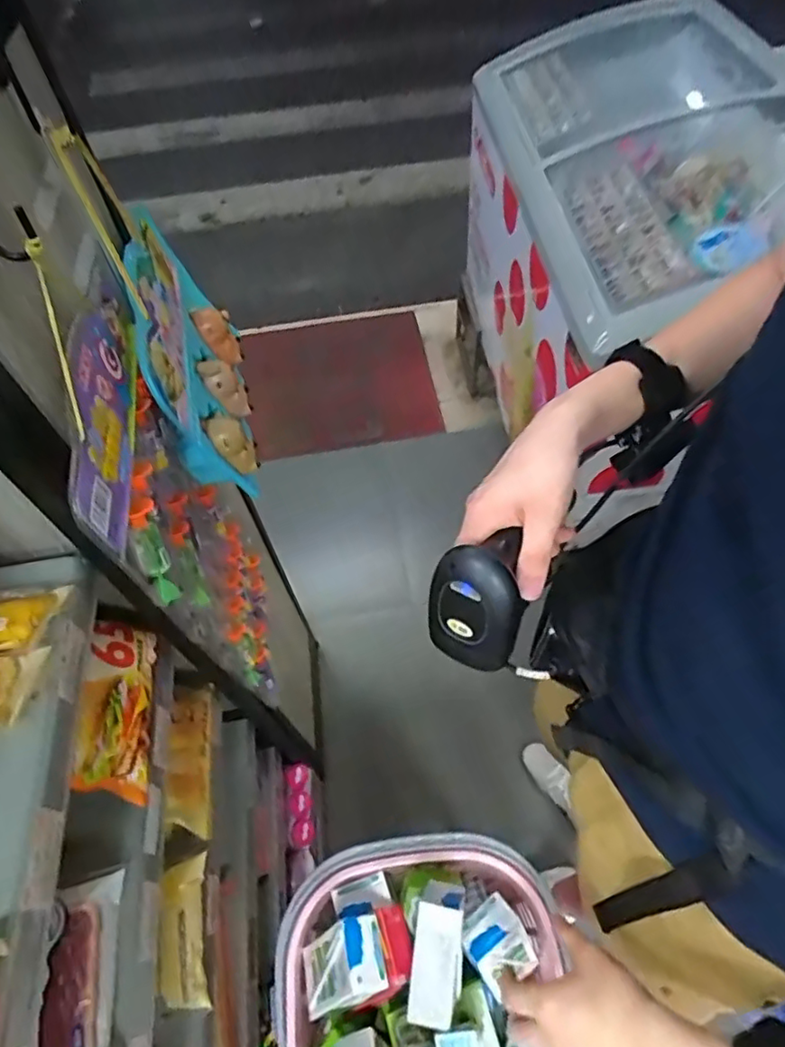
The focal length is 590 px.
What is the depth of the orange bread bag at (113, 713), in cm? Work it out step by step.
Endpoints: (127, 623), (108, 793)
Real span ≈ 15.4 cm
Apparent span = √((127 - 108)² + (793 - 623)²) = 171 px
Depth = focal length × real span / apparent span = 590 × 15.4 / 171 = 53.1 cm
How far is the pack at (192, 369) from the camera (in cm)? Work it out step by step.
Endpoints: (149, 214), (196, 480)
Real span ≈ 28.4 cm
Apparent span = √((196 - 149)² + (480 - 214)²) = 270 px
Depth = focal length × real span / apparent span = 590 × 28.4 / 270 = 62.1 cm
